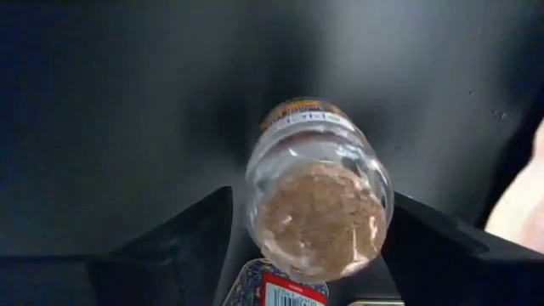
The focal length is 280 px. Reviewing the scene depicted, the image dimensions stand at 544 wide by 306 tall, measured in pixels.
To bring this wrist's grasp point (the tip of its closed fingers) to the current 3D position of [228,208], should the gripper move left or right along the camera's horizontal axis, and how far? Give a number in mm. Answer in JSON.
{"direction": "left", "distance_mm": 26}

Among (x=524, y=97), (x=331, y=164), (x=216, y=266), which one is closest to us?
(x=331, y=164)

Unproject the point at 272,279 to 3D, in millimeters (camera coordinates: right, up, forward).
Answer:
(0, -59, 128)

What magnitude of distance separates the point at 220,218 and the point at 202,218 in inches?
0.45

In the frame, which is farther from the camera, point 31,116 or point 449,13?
point 31,116

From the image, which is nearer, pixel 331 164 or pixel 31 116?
pixel 331 164

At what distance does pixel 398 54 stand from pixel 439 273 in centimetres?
7.6

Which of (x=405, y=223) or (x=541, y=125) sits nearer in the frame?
(x=405, y=223)

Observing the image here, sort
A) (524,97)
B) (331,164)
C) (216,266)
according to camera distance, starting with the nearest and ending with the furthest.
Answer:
(331,164)
(216,266)
(524,97)

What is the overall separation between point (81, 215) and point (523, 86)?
20.4 centimetres

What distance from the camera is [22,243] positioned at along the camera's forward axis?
147mm

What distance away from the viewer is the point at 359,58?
0.10 meters

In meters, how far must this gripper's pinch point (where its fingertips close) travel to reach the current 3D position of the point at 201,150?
0.05

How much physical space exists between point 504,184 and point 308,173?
0.11 meters

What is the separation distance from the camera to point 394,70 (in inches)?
4.10

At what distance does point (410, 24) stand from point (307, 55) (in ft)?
0.13

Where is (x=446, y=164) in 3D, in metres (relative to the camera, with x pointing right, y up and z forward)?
(0.075, -0.005, 0.117)

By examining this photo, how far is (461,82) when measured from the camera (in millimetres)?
104

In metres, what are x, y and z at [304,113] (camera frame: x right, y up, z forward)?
(0.010, 0.012, 0.081)

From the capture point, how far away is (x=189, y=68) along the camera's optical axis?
109mm

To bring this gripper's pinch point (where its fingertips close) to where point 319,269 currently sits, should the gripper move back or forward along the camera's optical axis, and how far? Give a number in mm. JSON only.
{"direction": "back", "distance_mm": 43}

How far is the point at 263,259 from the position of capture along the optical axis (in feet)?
0.45

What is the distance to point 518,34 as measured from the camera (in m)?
0.10

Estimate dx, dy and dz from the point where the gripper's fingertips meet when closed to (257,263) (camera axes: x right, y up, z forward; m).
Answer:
(-0.018, -0.037, 0.028)

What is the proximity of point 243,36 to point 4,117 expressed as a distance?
4.43 inches

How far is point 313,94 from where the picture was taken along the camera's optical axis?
11.0 centimetres

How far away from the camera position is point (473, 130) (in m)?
0.11
